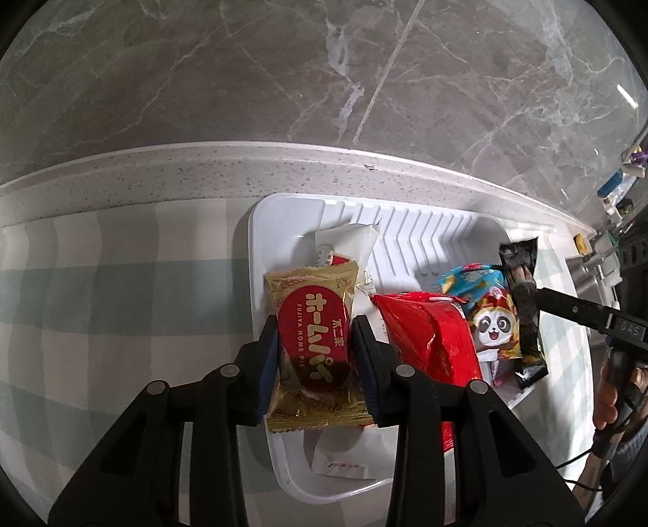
For pixel (x=403, y=258) and pixel (x=279, y=66), whose distance to the camera is larger?
A) pixel (x=403, y=258)
B) pixel (x=279, y=66)
A)
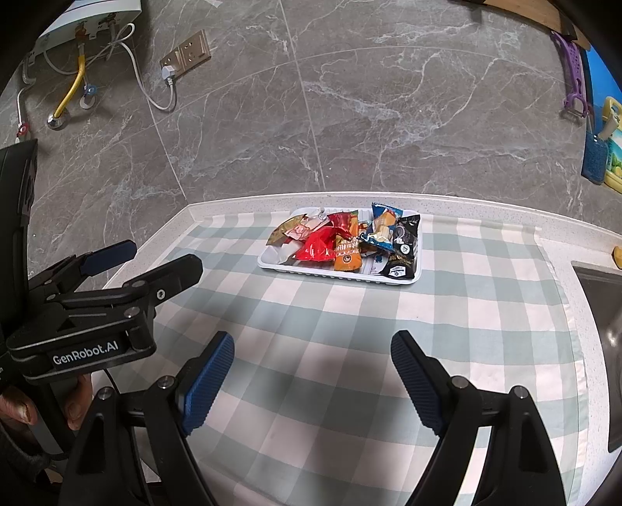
For pixel (x=291, y=316) and pixel (x=370, y=433), whose distance to the camera is larger?
A) pixel (x=291, y=316)
B) pixel (x=370, y=433)
A)
